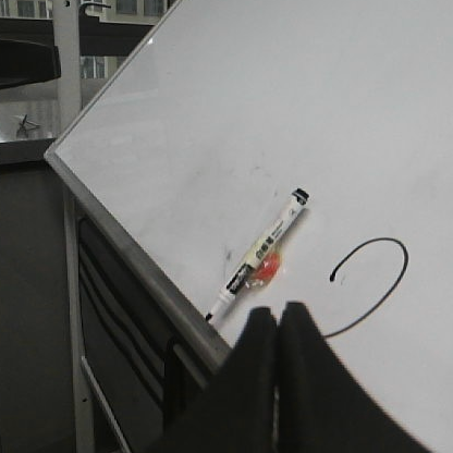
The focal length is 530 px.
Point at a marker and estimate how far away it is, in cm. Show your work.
Location: (293, 209)
Edge pixels: (206, 320), (304, 192)
Apparent span = sqrt((304 - 206)^2 + (320 - 192)^2) = 161 px
True span ≈ 13.5 cm
Depth = focal length * true span / apparent span = 530 * 13.5 / 161 = 44.4 cm
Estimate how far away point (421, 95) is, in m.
0.464
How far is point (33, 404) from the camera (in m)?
1.130
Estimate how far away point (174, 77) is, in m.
0.772
